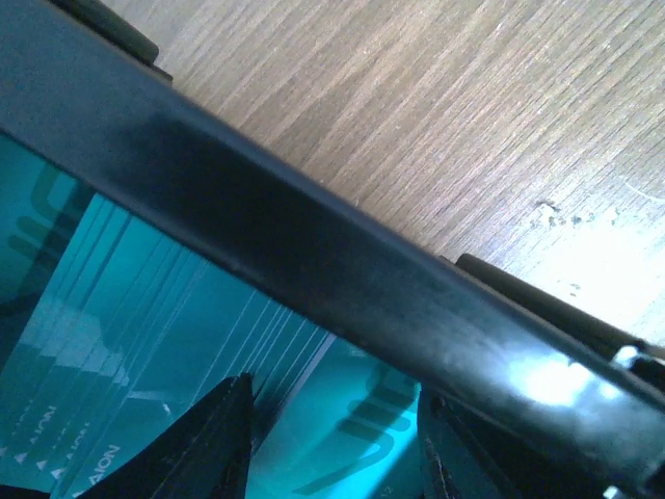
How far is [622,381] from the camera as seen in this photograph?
36 millimetres

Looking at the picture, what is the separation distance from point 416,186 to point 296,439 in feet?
0.234

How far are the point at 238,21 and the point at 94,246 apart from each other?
65mm

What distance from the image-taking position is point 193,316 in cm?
9.6

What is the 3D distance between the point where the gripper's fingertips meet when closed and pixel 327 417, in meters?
0.008

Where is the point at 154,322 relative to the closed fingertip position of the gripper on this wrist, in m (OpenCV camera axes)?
(-0.043, -0.018, 0.001)

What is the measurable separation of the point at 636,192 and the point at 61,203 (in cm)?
15.0

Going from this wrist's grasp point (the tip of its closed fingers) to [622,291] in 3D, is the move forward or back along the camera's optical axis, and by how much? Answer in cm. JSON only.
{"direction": "forward", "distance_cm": 2.0}

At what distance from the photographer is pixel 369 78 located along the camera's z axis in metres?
0.103

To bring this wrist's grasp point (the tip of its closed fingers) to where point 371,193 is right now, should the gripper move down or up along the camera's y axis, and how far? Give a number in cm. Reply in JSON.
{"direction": "up", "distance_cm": 5.0}

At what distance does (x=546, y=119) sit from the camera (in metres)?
0.106

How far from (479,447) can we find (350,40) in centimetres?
9.4

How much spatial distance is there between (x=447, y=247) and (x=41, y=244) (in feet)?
0.345

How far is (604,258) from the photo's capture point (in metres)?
0.114

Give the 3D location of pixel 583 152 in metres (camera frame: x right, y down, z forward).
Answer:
(0.067, -0.027, 0.108)

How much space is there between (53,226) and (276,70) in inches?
2.66

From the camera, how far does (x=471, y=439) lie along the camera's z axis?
0.065 meters

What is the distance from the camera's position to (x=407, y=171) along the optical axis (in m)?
0.108

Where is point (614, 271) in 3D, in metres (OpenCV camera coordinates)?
(0.080, 0.005, 0.115)

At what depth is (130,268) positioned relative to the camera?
0.308 ft

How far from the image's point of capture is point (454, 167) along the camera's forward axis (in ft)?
0.355

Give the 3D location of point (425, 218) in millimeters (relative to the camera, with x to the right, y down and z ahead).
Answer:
(26, -9, 111)
